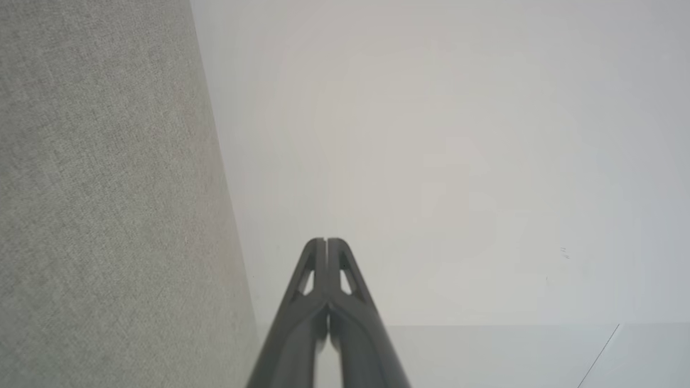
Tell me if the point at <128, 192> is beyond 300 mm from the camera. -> Nope.
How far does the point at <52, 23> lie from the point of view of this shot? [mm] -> Close to 137 mm.
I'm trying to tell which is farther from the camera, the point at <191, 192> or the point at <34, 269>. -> The point at <191, 192>, it's more distant.
